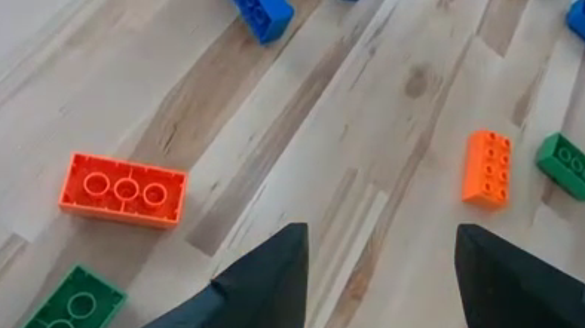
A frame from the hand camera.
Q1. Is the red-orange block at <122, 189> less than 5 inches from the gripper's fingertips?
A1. no

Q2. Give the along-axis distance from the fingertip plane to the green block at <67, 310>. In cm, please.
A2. roughly 11.2 centimeters

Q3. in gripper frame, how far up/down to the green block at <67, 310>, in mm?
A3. down by 102 millimeters

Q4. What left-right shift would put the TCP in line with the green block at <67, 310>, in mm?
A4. left by 156 millimeters

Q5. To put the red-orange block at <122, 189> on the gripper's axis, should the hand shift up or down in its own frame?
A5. down

